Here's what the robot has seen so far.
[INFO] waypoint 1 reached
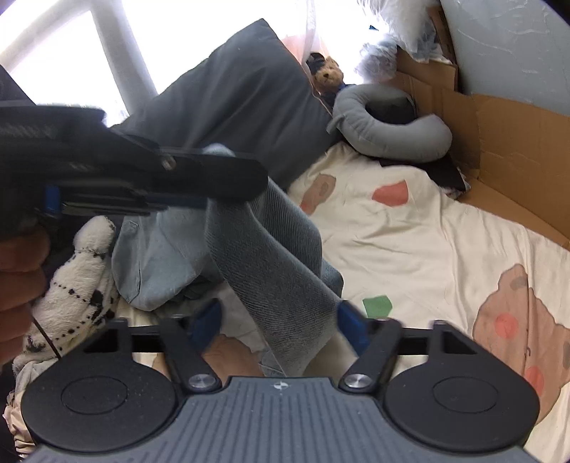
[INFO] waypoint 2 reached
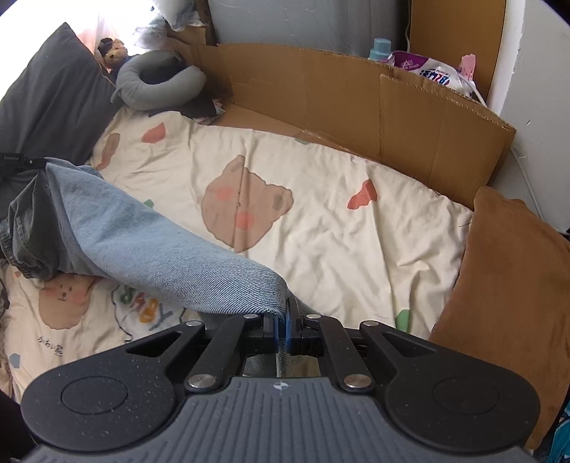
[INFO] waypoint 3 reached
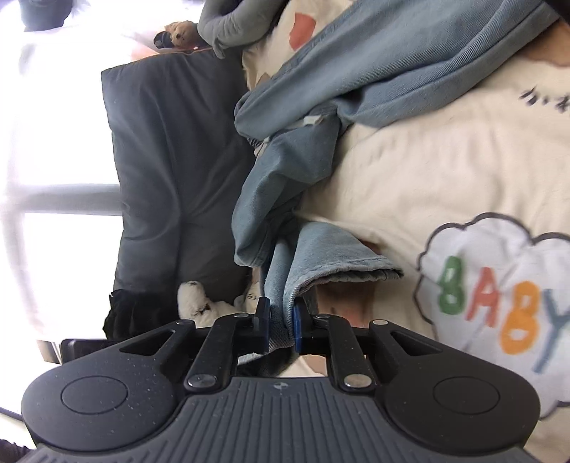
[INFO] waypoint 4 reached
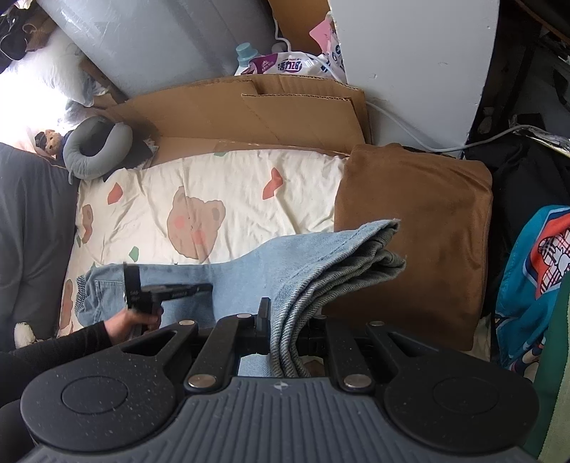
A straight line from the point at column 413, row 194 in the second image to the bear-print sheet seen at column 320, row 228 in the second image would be 18.0 cm long.
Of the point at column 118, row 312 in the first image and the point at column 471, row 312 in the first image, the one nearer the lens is the point at column 471, row 312 in the first image.
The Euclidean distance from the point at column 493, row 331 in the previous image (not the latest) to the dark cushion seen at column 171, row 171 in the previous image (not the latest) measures 66.2 cm.
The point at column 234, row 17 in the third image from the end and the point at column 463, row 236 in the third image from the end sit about 71.8 cm from each other.
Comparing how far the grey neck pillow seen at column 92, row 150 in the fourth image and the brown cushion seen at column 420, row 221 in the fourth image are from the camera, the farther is the grey neck pillow.
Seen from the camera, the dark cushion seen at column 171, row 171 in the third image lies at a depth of 59.2 cm.
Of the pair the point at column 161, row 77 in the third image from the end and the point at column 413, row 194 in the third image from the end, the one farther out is the point at column 161, row 77 in the third image from the end.
